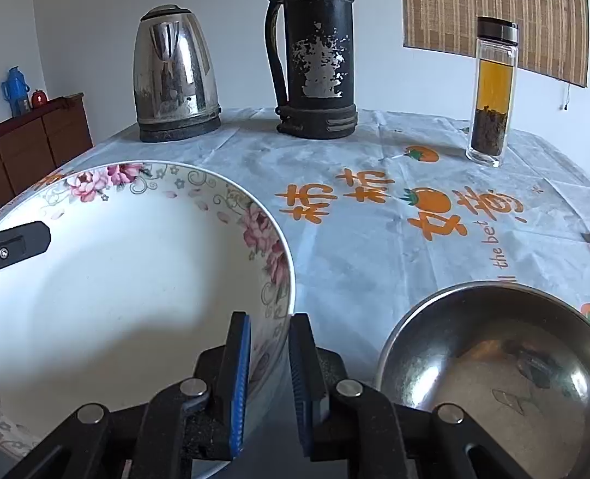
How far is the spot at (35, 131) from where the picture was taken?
It's roughly 61.8 in from the lens.
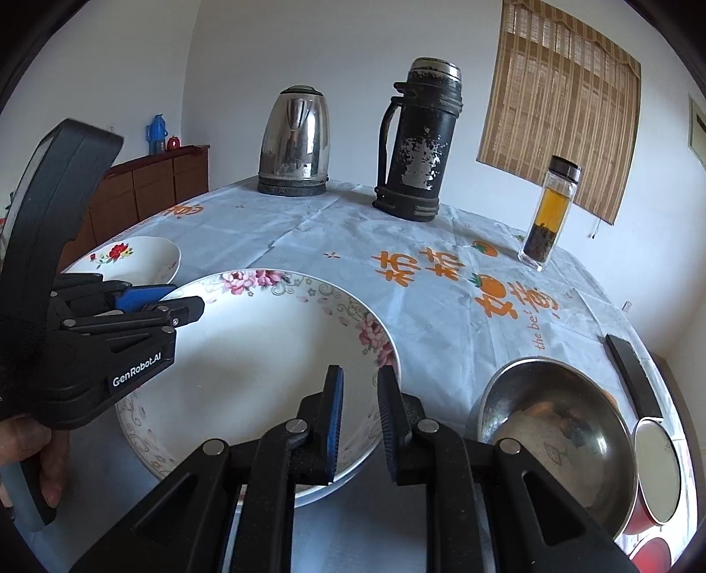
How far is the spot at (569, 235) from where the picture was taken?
It's roughly 56.0 in from the lens.
